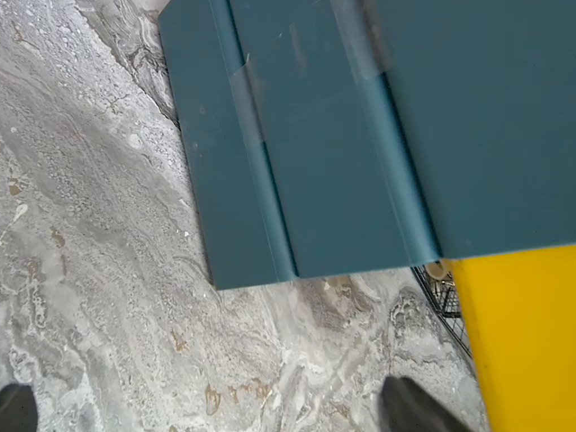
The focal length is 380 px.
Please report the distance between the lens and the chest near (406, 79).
About 16.3 cm.
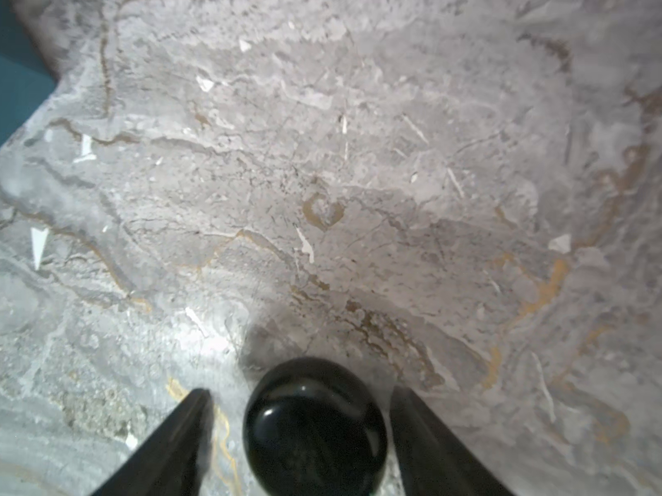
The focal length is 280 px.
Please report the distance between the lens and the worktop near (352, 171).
About 9.8 cm.
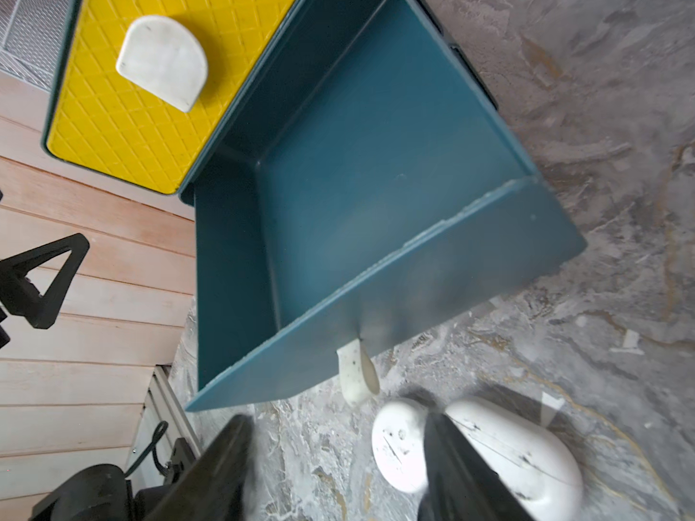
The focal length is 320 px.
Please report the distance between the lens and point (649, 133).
About 16.7 cm.
